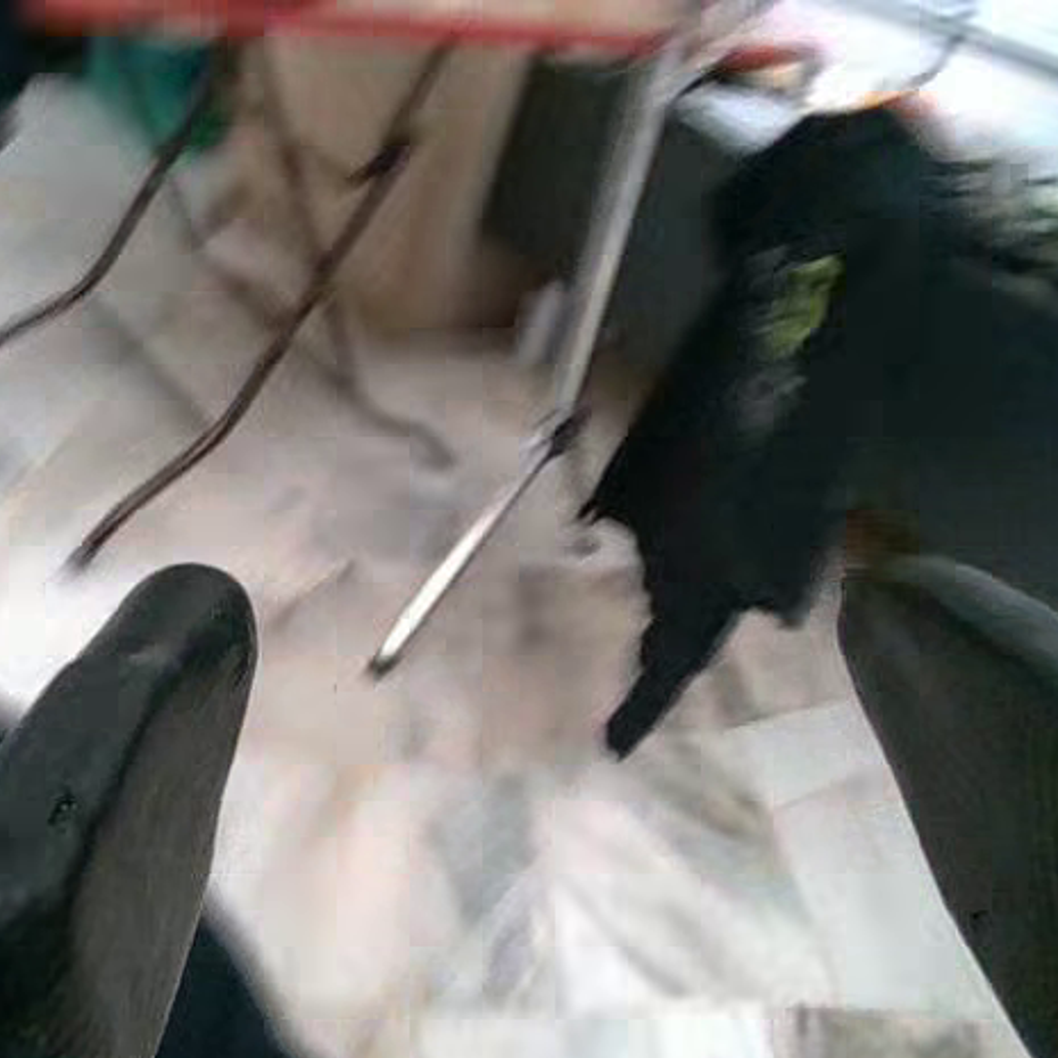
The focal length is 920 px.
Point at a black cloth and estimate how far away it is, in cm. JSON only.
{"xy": [786, 369], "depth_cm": 83.6}
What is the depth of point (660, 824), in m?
1.079
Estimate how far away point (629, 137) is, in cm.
90.8
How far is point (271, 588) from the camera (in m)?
1.199
